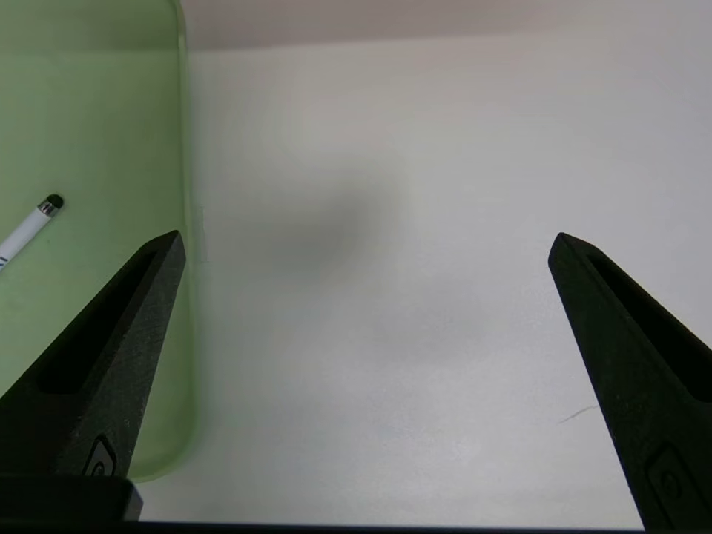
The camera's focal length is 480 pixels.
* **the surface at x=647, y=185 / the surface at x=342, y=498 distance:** 9.3 inches.
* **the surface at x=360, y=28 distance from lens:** 10.5 inches.
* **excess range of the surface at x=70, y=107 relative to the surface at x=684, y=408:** 7.2 inches.
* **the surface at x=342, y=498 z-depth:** 10.0 inches.
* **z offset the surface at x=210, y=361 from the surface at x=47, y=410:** 7.3 inches.
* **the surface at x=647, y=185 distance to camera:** 10.7 inches.
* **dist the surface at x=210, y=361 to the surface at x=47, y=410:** 7.5 inches.
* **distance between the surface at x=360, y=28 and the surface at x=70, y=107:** 6.5 inches.
